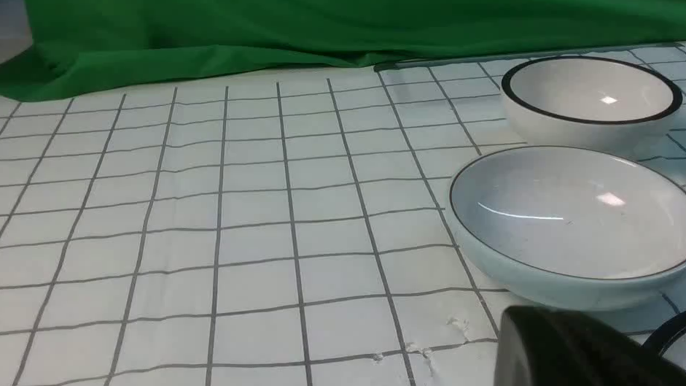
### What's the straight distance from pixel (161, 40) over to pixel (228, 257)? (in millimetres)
~309 mm

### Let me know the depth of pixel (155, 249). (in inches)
~15.8 in

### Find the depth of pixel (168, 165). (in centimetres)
~48.8 cm

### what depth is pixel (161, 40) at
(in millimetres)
~618 mm

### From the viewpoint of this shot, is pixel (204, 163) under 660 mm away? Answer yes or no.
Yes

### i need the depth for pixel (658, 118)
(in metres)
~0.419 m

